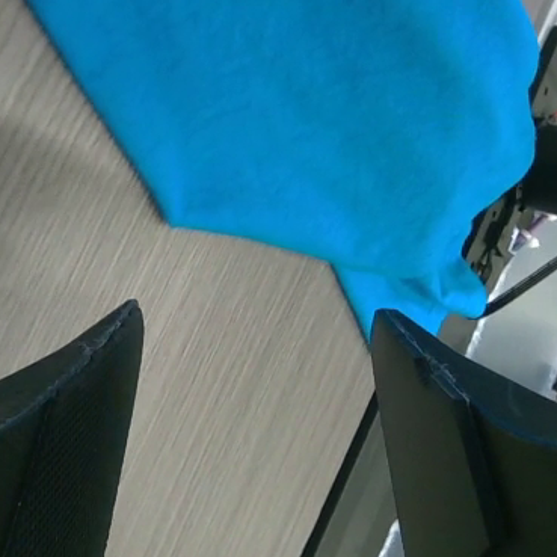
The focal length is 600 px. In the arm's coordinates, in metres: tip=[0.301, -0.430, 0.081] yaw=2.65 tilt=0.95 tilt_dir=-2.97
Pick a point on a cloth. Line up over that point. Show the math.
Cloth: at (304, 47)
Going straight down, the gripper lands at: (115, 250)
Error right in the image ≈ 0.055 m
Error up in the image ≈ 0.061 m
Image right, in the arm's axes = (cos(yaw), sin(yaw)) = (cos(2.65), sin(2.65)) = (-0.882, 0.472)
Image up, in the arm's axes = (-sin(yaw), cos(yaw)) = (-0.472, -0.882)
Move = error right * image right + error up * image up = 0.055 * (-0.882, 0.472) + 0.061 * (-0.472, -0.882) = (-0.077, -0.028) m
Target = tip + move = (0.301, -0.430) + (-0.077, -0.028) = (0.224, -0.458) m
Length of the move = sqrt((-0.077)^2 + (-0.028)^2) = 0.082 m
Lined up already (within 0.02 m)? 0.082 >= 0.02, so no
